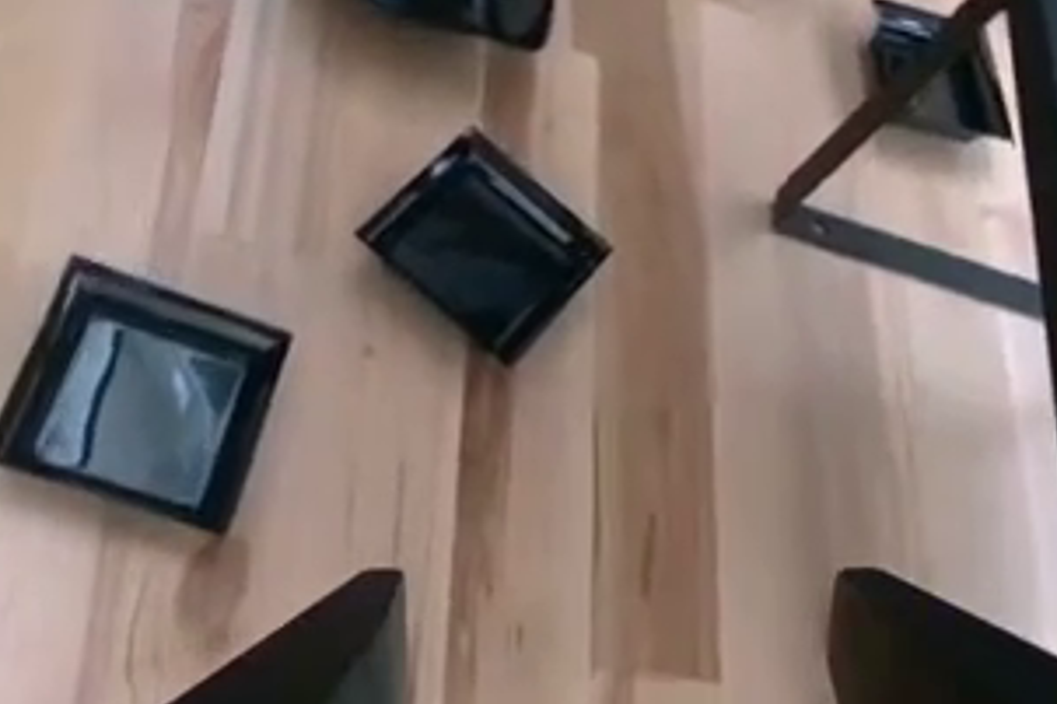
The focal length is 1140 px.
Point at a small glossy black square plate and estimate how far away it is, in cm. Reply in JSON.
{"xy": [953, 113], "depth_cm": 47.5}
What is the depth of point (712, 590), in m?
0.36
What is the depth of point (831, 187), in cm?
44.4
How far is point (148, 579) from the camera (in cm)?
29.4
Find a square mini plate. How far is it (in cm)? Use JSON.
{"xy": [131, 422], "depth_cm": 29.7}
